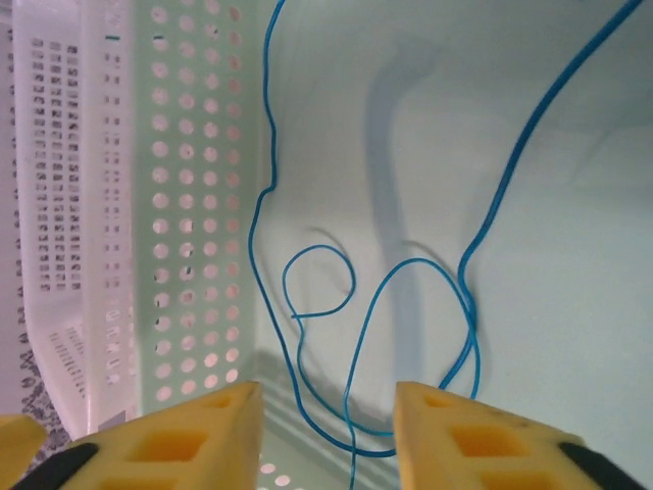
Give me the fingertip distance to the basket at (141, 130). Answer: I estimate 0.193m.
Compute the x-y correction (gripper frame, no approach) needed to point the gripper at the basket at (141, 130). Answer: Move the gripper 0.103m left and 0.036m up.
